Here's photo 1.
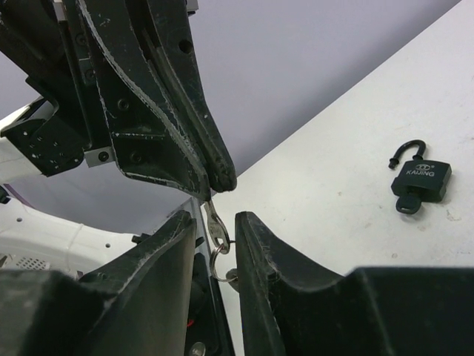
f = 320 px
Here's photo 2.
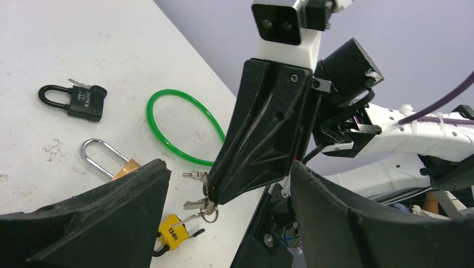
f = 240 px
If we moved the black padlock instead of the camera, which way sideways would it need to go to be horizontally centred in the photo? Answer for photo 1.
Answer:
left
